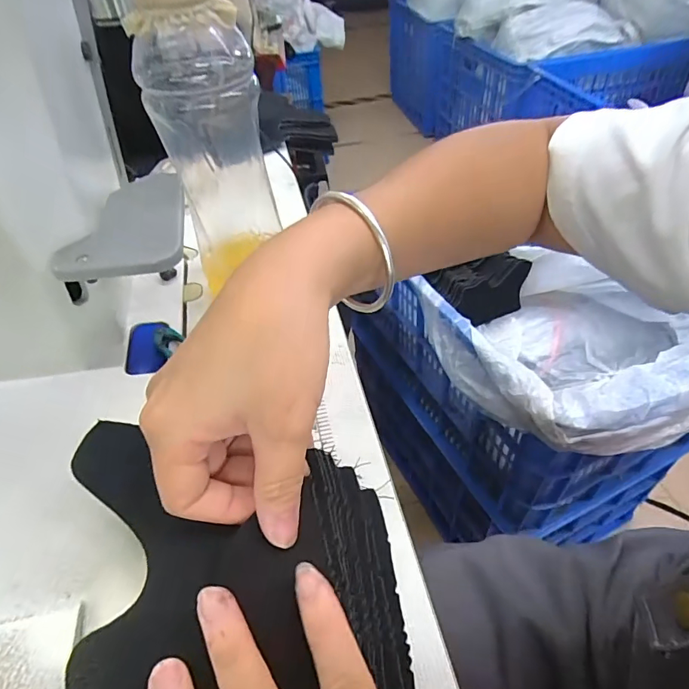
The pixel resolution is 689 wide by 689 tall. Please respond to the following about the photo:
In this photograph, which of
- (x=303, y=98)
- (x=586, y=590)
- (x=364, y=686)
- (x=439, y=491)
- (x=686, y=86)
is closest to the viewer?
(x=364, y=686)

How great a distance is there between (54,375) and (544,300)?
0.83 m

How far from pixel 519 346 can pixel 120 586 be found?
76.3 centimetres

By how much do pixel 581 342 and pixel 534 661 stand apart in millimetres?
626

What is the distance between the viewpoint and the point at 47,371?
308 mm

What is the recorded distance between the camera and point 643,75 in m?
1.61

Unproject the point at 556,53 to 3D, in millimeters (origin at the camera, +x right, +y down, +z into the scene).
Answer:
(724, -993, 1569)

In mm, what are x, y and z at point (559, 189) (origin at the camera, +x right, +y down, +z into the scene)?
(120, -87, 257)

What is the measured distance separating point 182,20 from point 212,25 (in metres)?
0.01

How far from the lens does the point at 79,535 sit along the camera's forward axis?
235 millimetres

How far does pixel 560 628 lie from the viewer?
1.056 feet

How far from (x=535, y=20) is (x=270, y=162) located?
1.66 metres

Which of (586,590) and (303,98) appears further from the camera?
(303,98)

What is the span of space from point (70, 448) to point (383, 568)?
19.0cm

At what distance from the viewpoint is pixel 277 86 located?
6.151 ft

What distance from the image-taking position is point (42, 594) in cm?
21.7

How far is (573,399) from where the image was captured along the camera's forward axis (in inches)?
19.42

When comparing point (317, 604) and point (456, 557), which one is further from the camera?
point (456, 557)

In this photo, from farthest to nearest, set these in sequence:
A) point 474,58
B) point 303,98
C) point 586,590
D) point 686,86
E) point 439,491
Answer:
point 303,98 > point 474,58 > point 686,86 > point 439,491 > point 586,590

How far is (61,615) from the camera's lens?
0.21m

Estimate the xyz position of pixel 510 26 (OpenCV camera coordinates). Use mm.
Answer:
(609, -1169, 1689)

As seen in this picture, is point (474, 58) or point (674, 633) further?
point (474, 58)

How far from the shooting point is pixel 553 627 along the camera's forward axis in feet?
1.06
